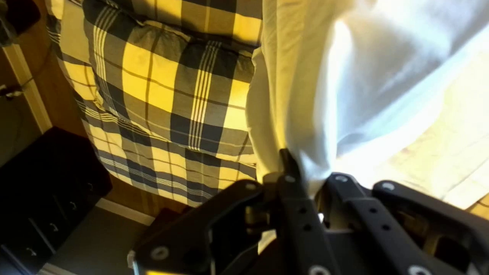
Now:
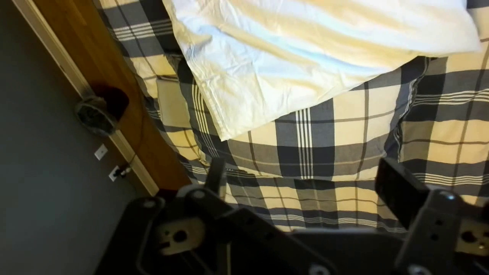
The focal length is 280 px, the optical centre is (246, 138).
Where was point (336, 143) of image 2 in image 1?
[225, 125]
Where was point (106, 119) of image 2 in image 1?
[2, 26]
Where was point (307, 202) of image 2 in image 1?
[193, 174]
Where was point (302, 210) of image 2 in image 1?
[187, 180]
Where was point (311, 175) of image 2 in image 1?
[197, 148]
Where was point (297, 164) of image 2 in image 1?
[186, 134]
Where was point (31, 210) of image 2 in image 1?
out of view
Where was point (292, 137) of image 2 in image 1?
[187, 109]
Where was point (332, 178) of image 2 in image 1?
[216, 155]
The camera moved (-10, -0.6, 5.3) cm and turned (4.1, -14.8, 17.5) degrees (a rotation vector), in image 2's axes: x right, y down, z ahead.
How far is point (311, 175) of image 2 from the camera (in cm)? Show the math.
Match in image 1: (197, 148)
Lens distortion: small
With the camera's turn undone = (197, 148) rotated by (-4.1, 14.8, -17.5) degrees = (277, 171)
Disparity in x = 277 - 311 = -34 px
Pixels from centre = 277 - 246 = 31 px
Depth = (focal length * move right - pixels from centre * move ahead) / disparity = (280 * (-10) - 31 * 5.3) / (-34) = (-2800 - 164.3) / (-34) = -2964.3 / (-34) = 87.2 cm
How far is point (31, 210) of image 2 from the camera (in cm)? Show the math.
Match in image 1: out of view, so can't triangulate
Depth by eye ≈ 168.4 cm
